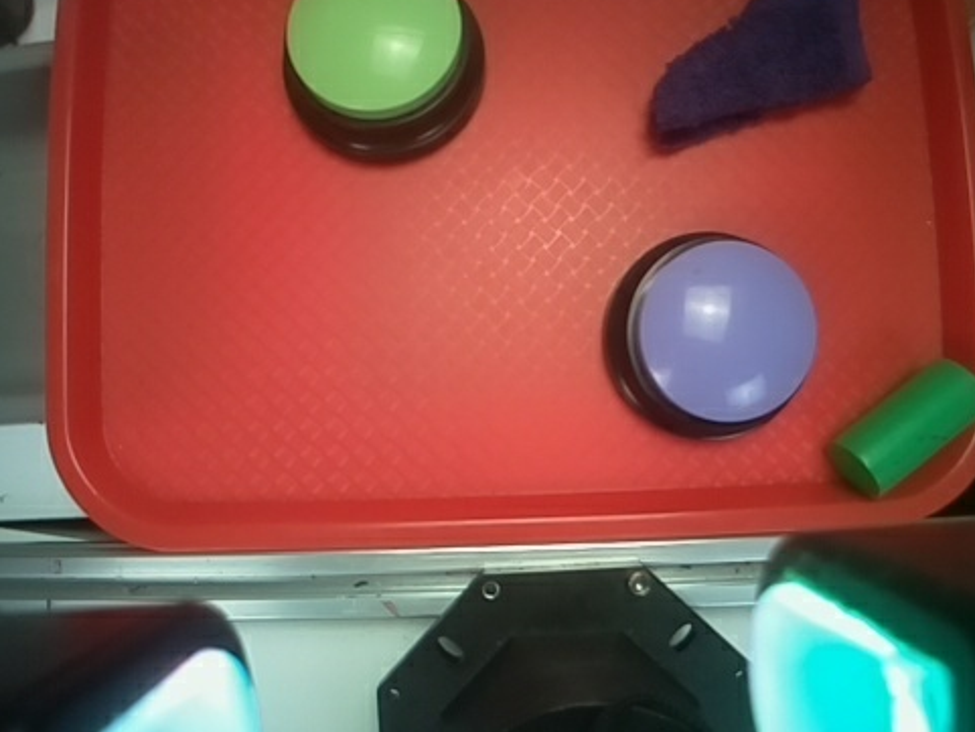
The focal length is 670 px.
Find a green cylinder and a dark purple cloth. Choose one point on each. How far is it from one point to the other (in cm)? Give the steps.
Green cylinder: at (909, 424), depth: about 27.1 cm
Dark purple cloth: at (767, 37), depth: about 27.9 cm
Offset in the image plane: about 17.5 cm
Depth offset = 27.9 - 27.1 = 0.8 cm
Straight-line distance = sqrt(offset in the image plane^2 + depth offset^2) = sqrt(17.5^2 + 0.8^2) = 17.5 cm
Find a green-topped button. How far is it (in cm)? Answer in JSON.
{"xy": [384, 47], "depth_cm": 25.6}
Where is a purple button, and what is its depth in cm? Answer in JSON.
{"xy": [716, 335], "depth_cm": 26.1}
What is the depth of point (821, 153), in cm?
29.3
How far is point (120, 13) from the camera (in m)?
0.294
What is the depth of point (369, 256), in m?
0.290
